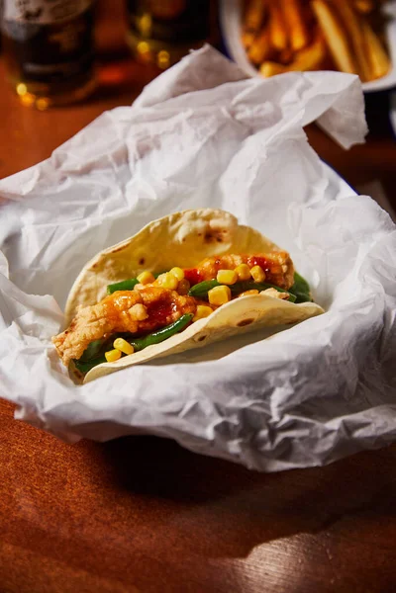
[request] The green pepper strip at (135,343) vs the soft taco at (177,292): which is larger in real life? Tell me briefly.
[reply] bigger is the soft taco
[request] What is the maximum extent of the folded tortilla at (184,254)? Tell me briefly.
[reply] around 14.9 cm
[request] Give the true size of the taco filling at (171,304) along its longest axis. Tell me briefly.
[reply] Around 14.2 cm, longest side.
